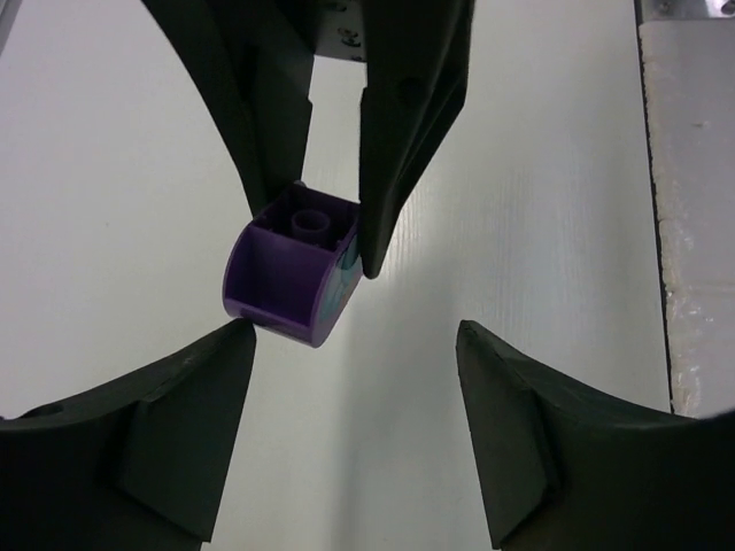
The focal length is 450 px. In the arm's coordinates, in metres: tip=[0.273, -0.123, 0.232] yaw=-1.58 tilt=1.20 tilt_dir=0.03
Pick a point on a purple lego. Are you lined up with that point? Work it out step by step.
Purple lego: pixel (294, 266)
Where the gripper would land if lowered vertically: (390, 388)
Gap right in the picture ≈ -0.017 m
Gap up in the picture ≈ 0.019 m
Picture right, in the arm's axes = (cos(yaw), sin(yaw)) = (cos(-1.58), sin(-1.58)) = (-0.009, -1.000)
Picture up, in the arm's axes = (-sin(yaw), cos(yaw)) = (1.000, -0.009)
Move = gap right · picture right + gap up · picture up = -0.017 · (-0.009, -1.000) + 0.019 · (1.000, -0.009) = (0.019, 0.017) m
New position = tip + move = (0.273, -0.123) + (0.019, 0.017) = (0.292, -0.106) m
Distance to move = √(0.019² + 0.017²) = 0.025 m
Lined up (within 0.02 m)? 0.025 ≥ 0.02, so no
